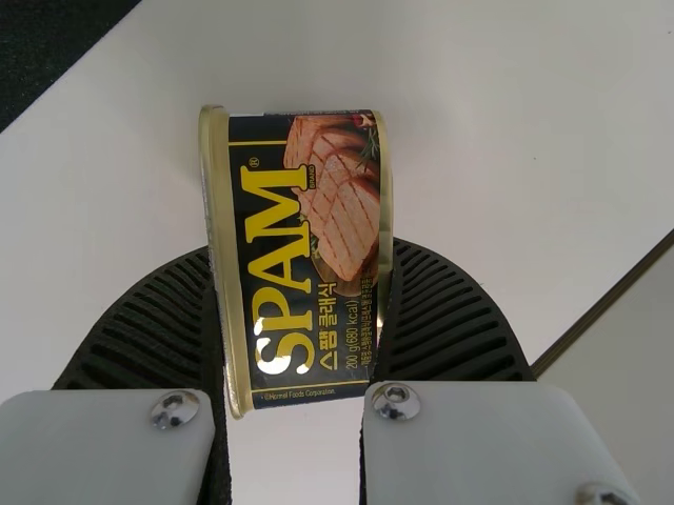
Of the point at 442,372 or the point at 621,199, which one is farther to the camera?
the point at 621,199

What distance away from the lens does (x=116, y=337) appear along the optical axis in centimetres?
8.5

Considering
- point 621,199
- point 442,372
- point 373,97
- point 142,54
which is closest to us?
point 442,372

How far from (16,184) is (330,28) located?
13.1cm

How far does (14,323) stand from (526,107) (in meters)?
0.250

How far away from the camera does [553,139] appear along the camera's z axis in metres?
0.222

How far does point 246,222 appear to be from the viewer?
98mm

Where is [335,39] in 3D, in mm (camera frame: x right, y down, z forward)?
(-1, -86, 166)

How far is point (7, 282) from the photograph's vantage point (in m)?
0.156

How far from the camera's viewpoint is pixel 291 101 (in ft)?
0.554

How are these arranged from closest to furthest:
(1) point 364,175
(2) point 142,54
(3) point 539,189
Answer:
(1) point 364,175 < (2) point 142,54 < (3) point 539,189

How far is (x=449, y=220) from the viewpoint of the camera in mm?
217

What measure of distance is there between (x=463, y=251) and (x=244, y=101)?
138mm

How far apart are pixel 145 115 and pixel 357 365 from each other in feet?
0.390

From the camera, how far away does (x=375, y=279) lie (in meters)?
0.107

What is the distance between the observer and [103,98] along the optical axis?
14.6 centimetres

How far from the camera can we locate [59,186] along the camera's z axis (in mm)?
151

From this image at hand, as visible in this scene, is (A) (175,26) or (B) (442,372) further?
(A) (175,26)

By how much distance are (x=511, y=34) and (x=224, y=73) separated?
0.436 feet

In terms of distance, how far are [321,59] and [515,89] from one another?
10.1cm

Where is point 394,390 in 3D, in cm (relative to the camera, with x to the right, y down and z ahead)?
(0.9, 2.2, 6.6)

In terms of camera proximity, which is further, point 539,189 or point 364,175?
point 539,189

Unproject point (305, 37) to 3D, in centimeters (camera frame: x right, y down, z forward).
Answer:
(-1.3, -8.5, 16.2)
